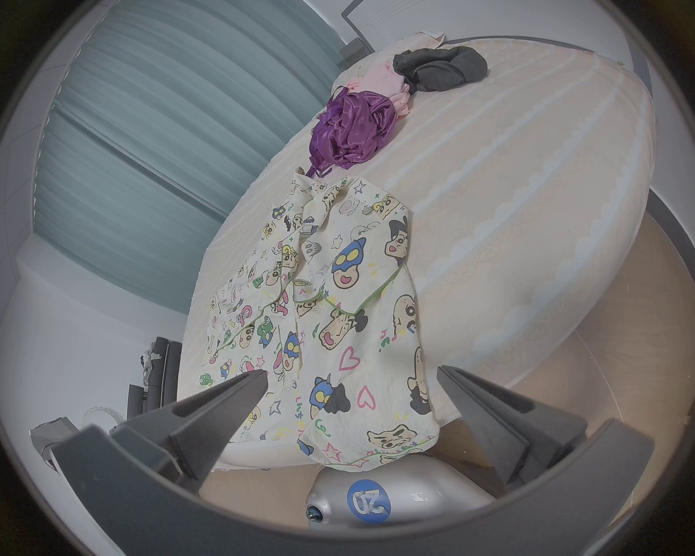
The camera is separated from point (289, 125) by 1.154m.
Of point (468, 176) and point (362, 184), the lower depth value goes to point (468, 176).
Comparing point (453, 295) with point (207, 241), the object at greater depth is point (207, 241).
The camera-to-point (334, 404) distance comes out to 0.168m.
